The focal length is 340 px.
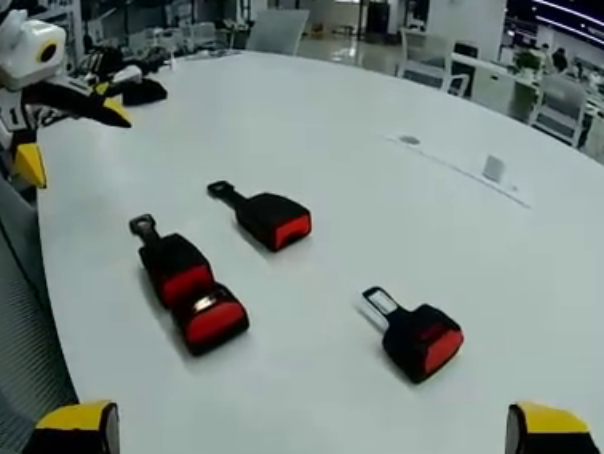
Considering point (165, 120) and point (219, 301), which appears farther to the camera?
point (165, 120)

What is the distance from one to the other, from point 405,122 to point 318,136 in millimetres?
277

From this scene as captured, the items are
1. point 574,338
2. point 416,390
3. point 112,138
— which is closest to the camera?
point 416,390

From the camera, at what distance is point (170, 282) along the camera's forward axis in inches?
10.18

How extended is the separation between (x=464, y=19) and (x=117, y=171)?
6.325 meters

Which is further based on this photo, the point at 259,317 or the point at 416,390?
the point at 259,317

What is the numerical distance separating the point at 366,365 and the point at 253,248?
0.565 feet

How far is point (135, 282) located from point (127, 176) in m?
0.254

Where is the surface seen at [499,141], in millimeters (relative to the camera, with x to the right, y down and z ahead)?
(538, -249, 801)

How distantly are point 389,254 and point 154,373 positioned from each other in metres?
0.260

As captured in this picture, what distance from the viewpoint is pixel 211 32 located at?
445.2 cm

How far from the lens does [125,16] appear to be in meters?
4.518

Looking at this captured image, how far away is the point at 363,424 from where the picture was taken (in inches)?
7.89

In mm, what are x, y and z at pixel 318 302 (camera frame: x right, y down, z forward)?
(15, 67, 295)

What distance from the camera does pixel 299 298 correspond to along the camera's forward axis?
298mm

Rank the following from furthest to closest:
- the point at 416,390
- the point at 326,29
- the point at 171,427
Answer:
the point at 326,29
the point at 416,390
the point at 171,427

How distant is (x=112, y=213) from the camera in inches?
15.69

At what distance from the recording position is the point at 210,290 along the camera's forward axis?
0.850ft

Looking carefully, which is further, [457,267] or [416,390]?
[457,267]

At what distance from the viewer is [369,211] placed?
42.9 centimetres

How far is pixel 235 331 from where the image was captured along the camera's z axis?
246 mm

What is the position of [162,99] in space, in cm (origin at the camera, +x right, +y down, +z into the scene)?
(-40.4, -38.3, 88.9)

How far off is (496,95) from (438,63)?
1206 mm
